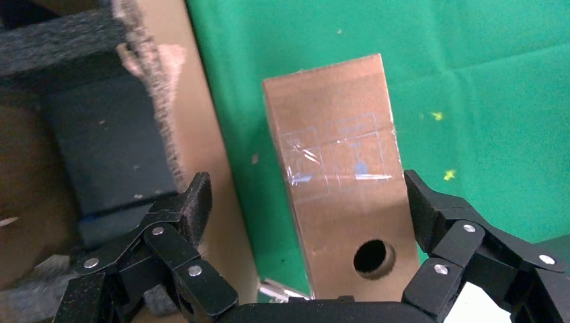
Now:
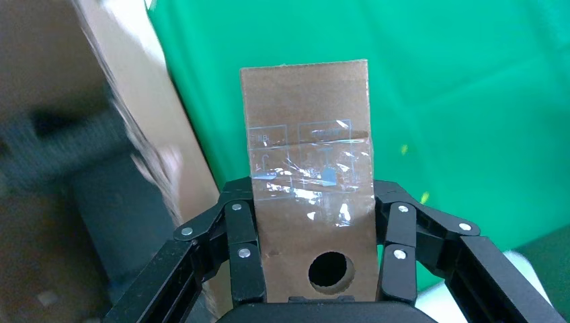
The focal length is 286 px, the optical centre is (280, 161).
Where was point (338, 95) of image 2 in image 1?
moved
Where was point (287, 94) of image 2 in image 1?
moved
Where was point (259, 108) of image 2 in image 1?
moved
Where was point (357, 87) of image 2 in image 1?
moved
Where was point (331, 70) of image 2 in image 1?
moved
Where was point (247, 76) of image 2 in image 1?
moved
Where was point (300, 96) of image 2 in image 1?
moved
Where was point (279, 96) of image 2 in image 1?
moved
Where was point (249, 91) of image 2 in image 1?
moved
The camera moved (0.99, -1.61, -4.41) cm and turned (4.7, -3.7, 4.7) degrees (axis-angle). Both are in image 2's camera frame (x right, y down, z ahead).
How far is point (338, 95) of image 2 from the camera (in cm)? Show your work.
Match in image 1: it moved, so can't triangulate
Estimated depth ≈ 11.9 cm
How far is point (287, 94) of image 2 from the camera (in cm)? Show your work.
Match in image 1: it moved, so can't triangulate
Estimated depth ≈ 11.9 cm
